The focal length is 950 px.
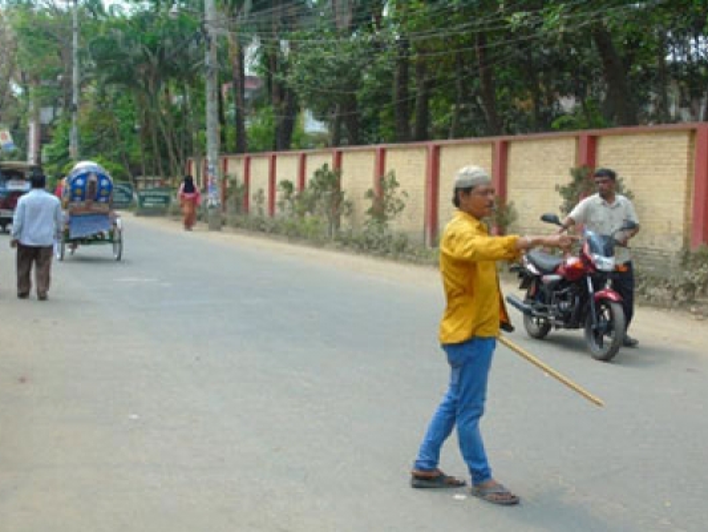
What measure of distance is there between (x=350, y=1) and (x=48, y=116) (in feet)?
157

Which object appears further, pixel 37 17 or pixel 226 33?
pixel 37 17

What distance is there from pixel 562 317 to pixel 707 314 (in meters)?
3.55

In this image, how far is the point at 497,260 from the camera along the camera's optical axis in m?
4.78

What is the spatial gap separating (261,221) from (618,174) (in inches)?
608

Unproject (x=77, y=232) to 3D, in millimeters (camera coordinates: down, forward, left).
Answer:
(-663, 18629, 5403)

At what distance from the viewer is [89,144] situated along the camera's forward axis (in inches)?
2133

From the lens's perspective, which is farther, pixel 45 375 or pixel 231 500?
pixel 45 375

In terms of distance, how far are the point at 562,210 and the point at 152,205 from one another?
1006 inches

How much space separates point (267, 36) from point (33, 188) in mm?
25535

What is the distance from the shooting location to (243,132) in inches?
1627

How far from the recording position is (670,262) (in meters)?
15.2

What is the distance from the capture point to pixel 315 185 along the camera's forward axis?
26763mm

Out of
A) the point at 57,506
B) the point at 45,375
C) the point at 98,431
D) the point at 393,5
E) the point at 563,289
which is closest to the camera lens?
the point at 57,506

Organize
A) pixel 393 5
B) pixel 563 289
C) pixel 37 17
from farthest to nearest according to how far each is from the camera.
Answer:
pixel 37 17 > pixel 393 5 > pixel 563 289

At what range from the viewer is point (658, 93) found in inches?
1258

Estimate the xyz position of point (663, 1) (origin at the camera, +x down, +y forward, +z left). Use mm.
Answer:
(-5373, 19435, -6307)

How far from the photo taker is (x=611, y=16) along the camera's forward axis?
19.7 meters

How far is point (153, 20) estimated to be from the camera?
127 feet

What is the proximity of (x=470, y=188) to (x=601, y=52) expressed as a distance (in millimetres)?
19454

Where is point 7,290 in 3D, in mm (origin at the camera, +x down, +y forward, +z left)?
(359, 13919, 5067)

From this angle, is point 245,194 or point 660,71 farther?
point 245,194

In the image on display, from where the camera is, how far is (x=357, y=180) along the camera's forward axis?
26.3 m
